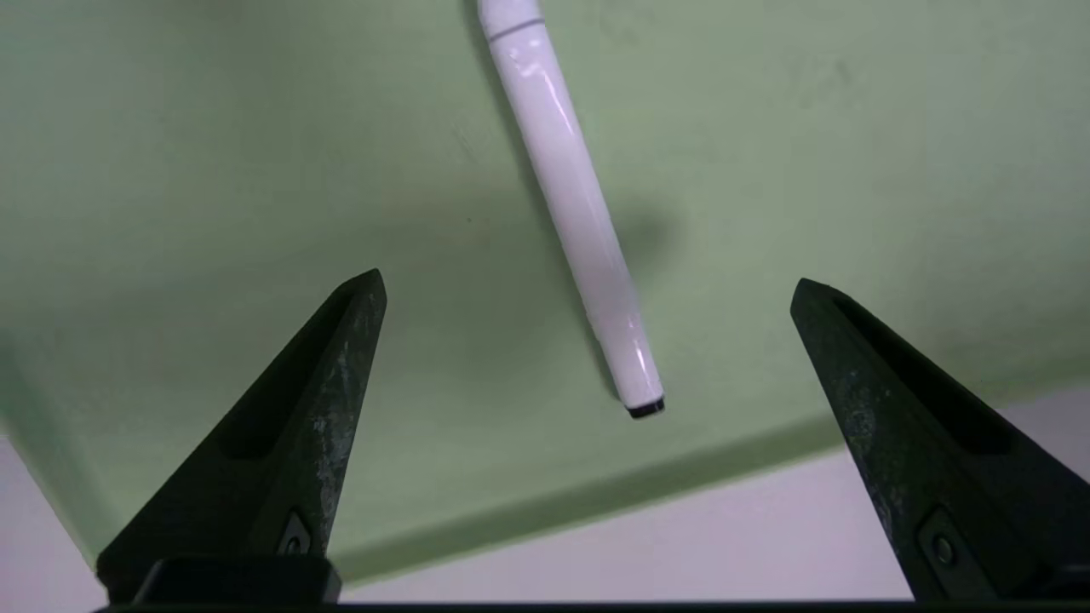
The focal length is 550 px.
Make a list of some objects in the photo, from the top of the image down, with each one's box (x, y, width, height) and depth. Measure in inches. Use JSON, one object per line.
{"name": "white marker", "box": [479, 0, 185, 418], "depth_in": 5.5}
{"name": "green tray", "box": [0, 0, 1090, 581], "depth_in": 6.2}

